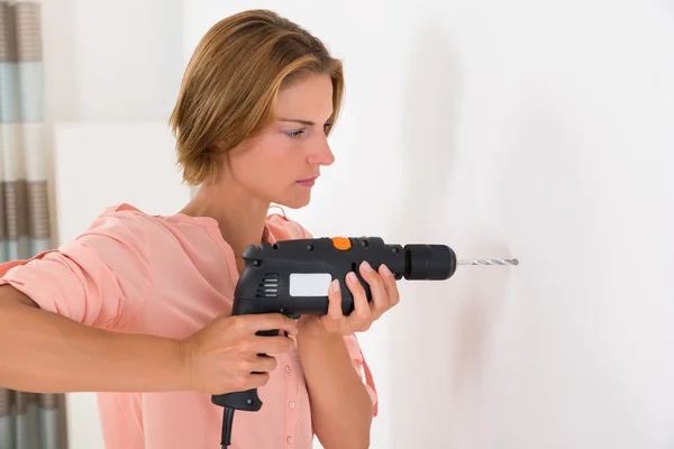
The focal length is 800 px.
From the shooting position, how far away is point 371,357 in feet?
5.05

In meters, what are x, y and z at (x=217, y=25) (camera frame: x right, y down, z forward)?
(-0.17, -0.28, 1.13)

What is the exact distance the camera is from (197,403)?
1126mm

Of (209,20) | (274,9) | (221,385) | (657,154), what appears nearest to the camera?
(657,154)

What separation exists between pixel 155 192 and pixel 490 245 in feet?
5.64

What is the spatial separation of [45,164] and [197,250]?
1891 millimetres

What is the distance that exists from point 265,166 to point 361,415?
43cm

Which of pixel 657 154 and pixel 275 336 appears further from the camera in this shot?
pixel 275 336

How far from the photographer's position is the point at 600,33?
82 centimetres

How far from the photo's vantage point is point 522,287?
99cm

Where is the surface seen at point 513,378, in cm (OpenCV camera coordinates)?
(23, 20, 102)

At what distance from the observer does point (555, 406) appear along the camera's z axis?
928mm

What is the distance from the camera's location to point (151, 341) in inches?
35.7

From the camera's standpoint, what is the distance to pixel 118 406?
1169mm

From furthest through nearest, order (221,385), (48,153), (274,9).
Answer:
(48,153), (274,9), (221,385)

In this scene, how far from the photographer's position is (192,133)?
1145 millimetres

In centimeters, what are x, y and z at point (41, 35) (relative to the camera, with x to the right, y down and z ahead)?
(-102, -65, 275)

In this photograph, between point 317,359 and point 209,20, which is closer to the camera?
point 317,359

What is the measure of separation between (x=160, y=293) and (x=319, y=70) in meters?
0.39

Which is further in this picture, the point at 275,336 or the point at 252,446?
the point at 252,446

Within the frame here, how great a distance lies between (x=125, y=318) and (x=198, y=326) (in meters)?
0.11

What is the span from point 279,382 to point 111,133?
158cm

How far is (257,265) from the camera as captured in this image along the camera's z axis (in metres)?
0.96
